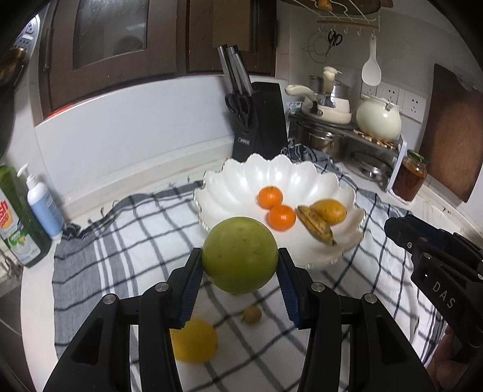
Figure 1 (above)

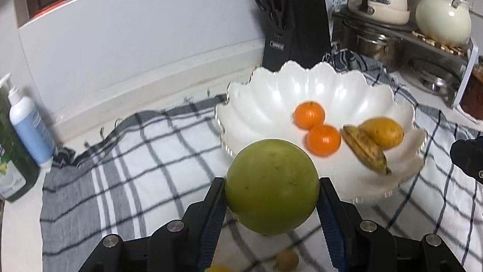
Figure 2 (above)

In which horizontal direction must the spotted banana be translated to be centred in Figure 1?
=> left
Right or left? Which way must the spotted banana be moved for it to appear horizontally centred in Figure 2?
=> left
